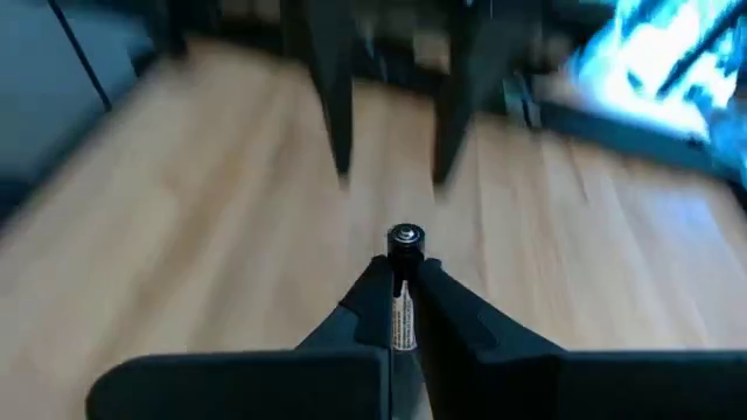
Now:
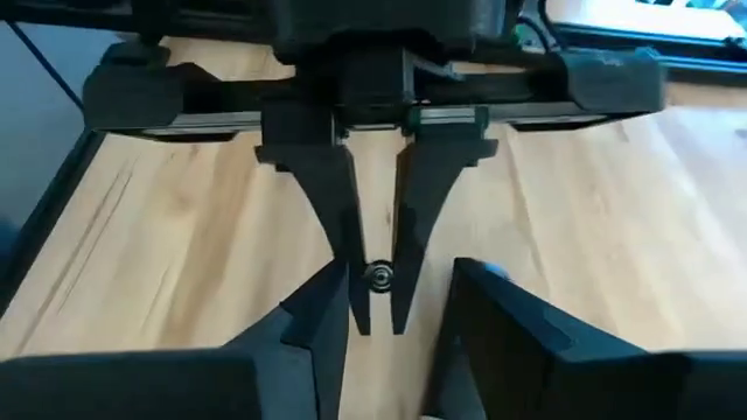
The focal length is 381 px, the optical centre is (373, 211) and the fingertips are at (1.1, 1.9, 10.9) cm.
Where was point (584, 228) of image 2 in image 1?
[533, 273]
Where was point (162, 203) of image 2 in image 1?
[159, 181]
